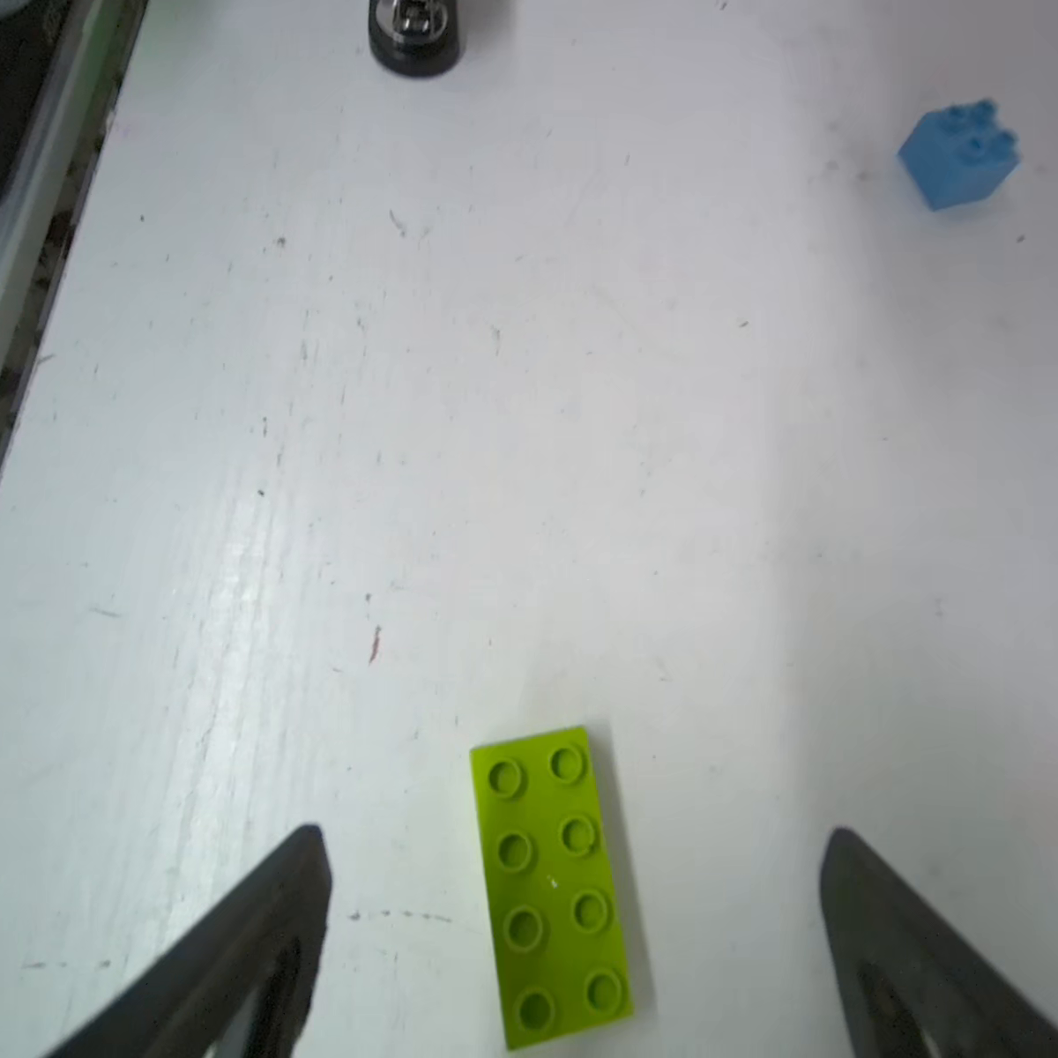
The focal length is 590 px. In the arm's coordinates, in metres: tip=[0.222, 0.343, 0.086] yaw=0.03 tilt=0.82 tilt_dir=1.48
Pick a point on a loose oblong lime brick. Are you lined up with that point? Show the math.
Loose oblong lime brick: at (555, 884)
Spot straight below the gripper: (529, 819)
Error right in the image ≈ 0.007 m
Error up in the image ≈ -0.014 m
Image right, in the arm's axes = (cos(yaw), sin(yaw)) = (cos(0.03), sin(0.03)) = (1.000, 0.030)
Image up, in the arm's axes = (-sin(yaw), cos(yaw)) = (-0.030, 1.000)
Move = error right × image right + error up × image up = 0.007 × (1.000, 0.030) + (-0.014) × (-0.030, 1.000) = (0.007, -0.014) m
Target = tip + move = (0.222, 0.343) + (0.007, -0.014) = (0.229, 0.329) m
Distance to move = √(0.007² + (-0.014)²) = 0.016 m
Lined up (within 0.02 m)? 0.016 < 0.02, so yes
